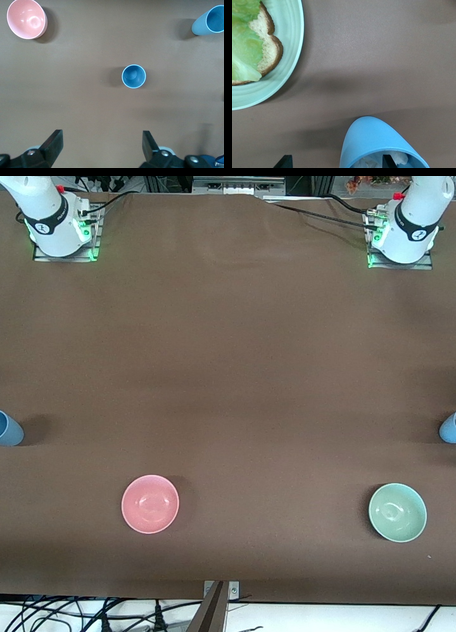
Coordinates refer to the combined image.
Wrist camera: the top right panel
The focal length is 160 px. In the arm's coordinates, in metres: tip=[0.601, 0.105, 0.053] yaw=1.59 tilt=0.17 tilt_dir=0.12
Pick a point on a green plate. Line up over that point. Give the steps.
Green plate: at (291, 61)
Going straight down, the gripper lands at: (337, 158)
Gap right in the image ≈ -0.049 m
Gap up in the image ≈ 0.099 m
Image right, in the arm's axes = (cos(yaw), sin(yaw)) = (cos(1.59), sin(1.59)) = (-0.019, 1.000)
Image up, in the arm's axes = (-sin(yaw), cos(yaw)) = (-1.000, -0.019)
Move = gap right * image right + gap up * image up = -0.049 * (-0.019, 1.000) + 0.099 * (-1.000, -0.019) = (-0.098, -0.051) m
New position = tip + move = (0.601, 0.105) + (-0.098, -0.051) = (0.503, 0.054) m
Length of the move = sqrt((-0.098)^2 + (-0.051)^2) = 0.110 m
Lined up before the move (within 0.02 m)? 0.110 >= 0.02, so no
